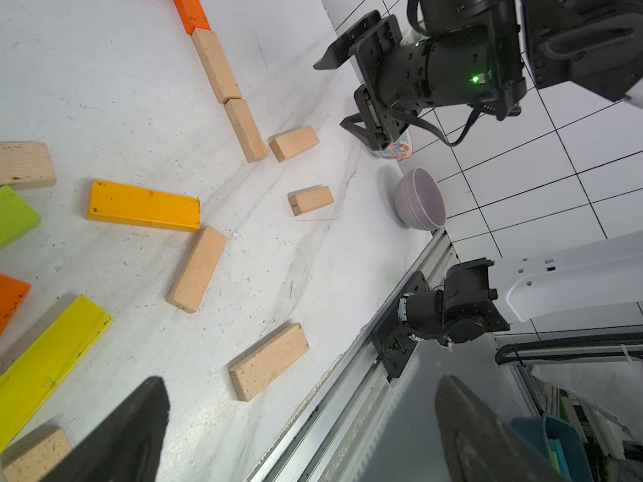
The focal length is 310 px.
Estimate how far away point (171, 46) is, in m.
0.360
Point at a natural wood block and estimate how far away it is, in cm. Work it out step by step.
Position in the image: (268, 361)
Edge pixels: (234, 387), (304, 336)
Size in pixels = sqrt((304 - 234)^2 + (387 - 336)^2) = 87 px
Physical size: about 9.0 cm
Distance = focal length * physical size / size in pixels = 310 * 9.0 / 87 = 32.1 cm
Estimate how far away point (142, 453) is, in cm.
8.3
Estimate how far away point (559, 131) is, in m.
0.546
